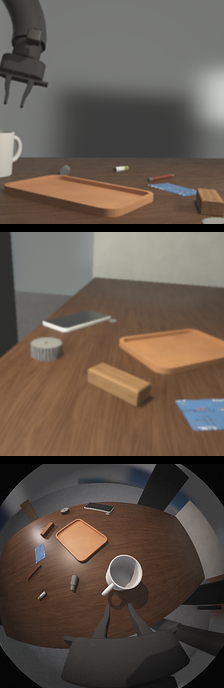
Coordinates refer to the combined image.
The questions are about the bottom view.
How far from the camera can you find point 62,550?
25.9cm

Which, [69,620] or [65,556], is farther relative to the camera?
[65,556]

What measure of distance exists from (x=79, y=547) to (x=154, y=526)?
0.424 metres

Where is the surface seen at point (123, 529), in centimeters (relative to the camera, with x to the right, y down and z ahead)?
(5.1, -20.8, 32.3)

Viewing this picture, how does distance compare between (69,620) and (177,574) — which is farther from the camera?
(177,574)

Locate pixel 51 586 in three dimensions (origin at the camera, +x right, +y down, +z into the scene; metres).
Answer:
(-0.207, 0.035, 0.227)

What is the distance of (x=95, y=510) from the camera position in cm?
33.2

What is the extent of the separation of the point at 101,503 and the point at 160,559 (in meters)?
0.462

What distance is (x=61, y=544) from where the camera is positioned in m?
0.263

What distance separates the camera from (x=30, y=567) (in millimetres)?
221

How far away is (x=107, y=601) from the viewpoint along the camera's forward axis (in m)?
0.248

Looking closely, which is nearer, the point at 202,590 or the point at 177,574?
the point at 177,574

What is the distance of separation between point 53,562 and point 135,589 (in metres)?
0.314

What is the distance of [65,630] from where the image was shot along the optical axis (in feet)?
0.661

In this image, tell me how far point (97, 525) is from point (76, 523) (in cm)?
10.1

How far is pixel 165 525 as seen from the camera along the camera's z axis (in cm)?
40.8

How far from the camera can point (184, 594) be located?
12.18 inches
